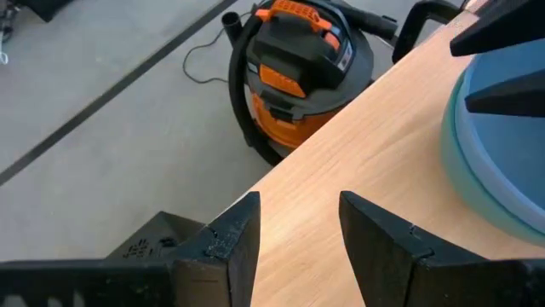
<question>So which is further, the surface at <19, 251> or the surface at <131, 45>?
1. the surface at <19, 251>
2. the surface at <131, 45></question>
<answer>2</answer>
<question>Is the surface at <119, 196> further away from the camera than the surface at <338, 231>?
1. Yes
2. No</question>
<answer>1</answer>
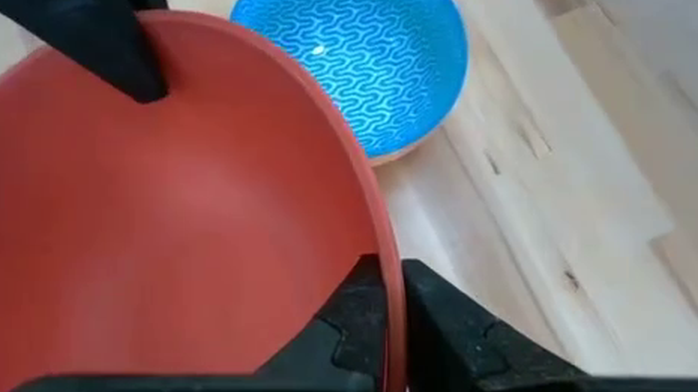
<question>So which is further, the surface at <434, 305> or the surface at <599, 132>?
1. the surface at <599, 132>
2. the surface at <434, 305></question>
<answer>1</answer>
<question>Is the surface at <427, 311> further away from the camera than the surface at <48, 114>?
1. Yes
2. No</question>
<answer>2</answer>
